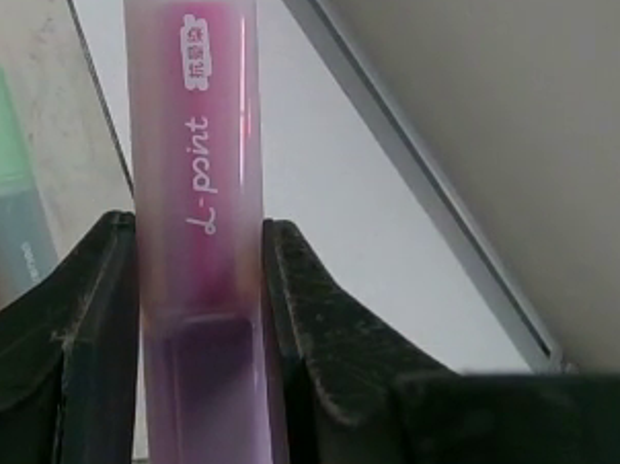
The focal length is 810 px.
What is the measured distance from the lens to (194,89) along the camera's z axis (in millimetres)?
137

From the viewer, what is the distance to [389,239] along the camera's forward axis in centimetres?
42.4

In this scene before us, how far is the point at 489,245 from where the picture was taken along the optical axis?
52.9 centimetres

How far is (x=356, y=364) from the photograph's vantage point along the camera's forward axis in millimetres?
82

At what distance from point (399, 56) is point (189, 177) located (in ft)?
1.160

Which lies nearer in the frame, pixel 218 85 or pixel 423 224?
pixel 218 85

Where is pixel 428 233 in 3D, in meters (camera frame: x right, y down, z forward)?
(0.064, 0.000, 0.452)

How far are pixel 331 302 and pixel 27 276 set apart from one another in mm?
169

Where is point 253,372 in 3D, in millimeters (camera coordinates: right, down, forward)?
(-10, 25, 147)

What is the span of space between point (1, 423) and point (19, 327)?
3.8cm

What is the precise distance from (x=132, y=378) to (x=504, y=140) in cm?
39.3

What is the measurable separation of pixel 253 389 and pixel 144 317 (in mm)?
24

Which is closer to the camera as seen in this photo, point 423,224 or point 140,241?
point 140,241

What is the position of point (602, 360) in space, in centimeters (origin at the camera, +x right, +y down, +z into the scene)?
(19.0, 8.2, 55.5)

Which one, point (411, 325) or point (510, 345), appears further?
point (510, 345)

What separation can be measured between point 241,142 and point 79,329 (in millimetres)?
60

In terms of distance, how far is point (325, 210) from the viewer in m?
0.390

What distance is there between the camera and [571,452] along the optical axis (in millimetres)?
34

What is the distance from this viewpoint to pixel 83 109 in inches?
9.20

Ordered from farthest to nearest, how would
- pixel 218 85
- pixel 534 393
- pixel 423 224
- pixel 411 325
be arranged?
1. pixel 423 224
2. pixel 411 325
3. pixel 218 85
4. pixel 534 393

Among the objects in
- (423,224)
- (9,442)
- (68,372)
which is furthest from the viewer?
(423,224)

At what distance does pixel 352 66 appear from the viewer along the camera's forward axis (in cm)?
44.7

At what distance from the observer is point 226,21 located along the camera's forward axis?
138 millimetres
